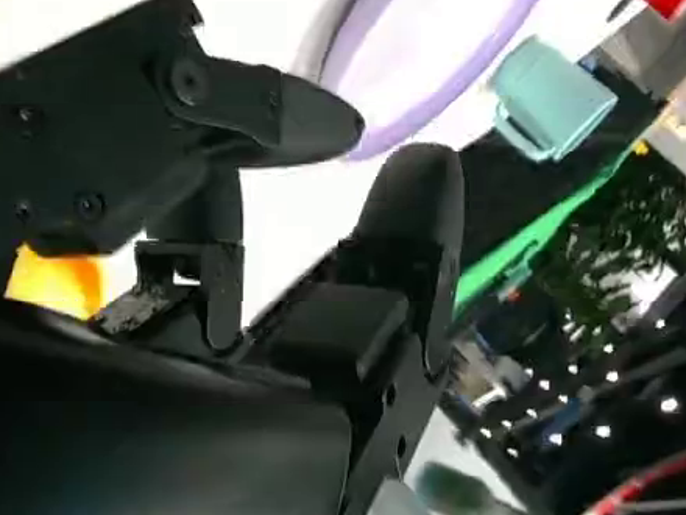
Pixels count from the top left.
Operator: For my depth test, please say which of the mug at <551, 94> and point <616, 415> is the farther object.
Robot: I'd go with point <616, 415>.
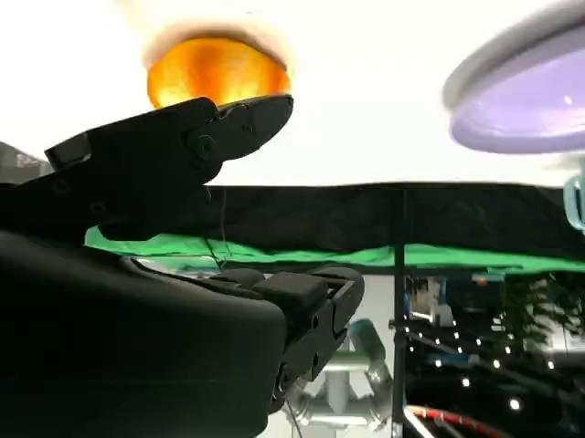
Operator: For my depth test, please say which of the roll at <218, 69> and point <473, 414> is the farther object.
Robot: I'd go with point <473, 414>.
